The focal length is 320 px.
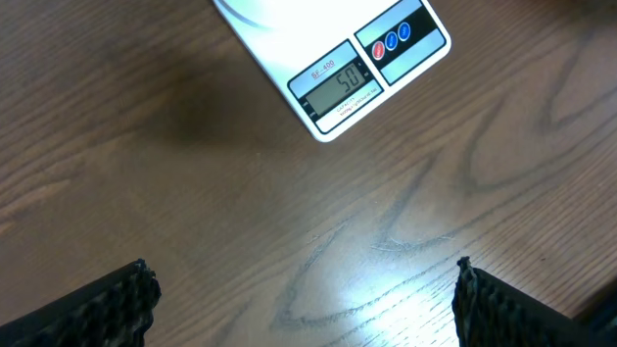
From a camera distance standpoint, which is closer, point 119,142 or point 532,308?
point 532,308

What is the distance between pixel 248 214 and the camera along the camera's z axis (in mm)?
283

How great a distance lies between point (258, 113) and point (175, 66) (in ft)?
0.282

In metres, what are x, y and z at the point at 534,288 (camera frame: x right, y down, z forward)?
(0.208, 0.106, 0.291)

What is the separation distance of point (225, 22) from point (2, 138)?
0.223 metres

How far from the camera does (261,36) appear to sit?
0.876ft

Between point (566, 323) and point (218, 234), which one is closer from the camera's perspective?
point (566, 323)

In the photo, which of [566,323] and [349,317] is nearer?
[566,323]

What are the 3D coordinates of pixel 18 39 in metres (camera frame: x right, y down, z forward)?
(-0.260, -0.120, 0.282)

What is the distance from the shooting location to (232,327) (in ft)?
0.914

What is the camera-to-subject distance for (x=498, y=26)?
30.0 cm

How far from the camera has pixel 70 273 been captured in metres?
0.275

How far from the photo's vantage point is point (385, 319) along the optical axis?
11.18 inches

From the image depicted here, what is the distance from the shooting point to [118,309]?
0.076 m

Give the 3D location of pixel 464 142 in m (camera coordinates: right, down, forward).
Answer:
(0.145, -0.029, 0.294)

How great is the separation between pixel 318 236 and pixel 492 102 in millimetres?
205

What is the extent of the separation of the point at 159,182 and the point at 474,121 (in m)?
0.294

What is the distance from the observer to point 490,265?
290 millimetres

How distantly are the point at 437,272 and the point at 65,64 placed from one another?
0.385 meters

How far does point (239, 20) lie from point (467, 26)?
212 mm

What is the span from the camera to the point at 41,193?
277mm
